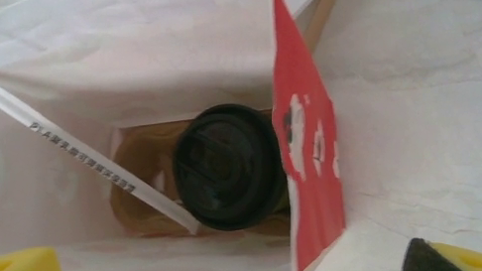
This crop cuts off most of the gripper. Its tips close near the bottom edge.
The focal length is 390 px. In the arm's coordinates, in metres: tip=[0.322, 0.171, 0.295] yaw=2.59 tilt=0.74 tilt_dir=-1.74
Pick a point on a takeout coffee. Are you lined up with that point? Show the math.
Takeout coffee: at (230, 167)
Spot straight below the gripper: (331, 219)
Offset right in the image ≈ -0.053 m
Offset up in the image ≈ 0.039 m
Image right, in the arm's axes = (cos(yaw), sin(yaw)) = (cos(2.59), sin(2.59)) = (-0.852, 0.524)
Image up, in the arm's axes = (-sin(yaw), cos(yaw)) = (-0.524, -0.852)
Move = offset right · image right + offset up · image up = -0.053 · (-0.852, 0.524) + 0.039 · (-0.524, -0.852) = (0.025, -0.061) m
New position = tip + move = (0.322, 0.171) + (0.025, -0.061) = (0.347, 0.110) m
Distance to move = √(0.025² + (-0.061)²) = 0.066 m
Lined up (within 0.02 m)? 0.066 ≥ 0.02, so no
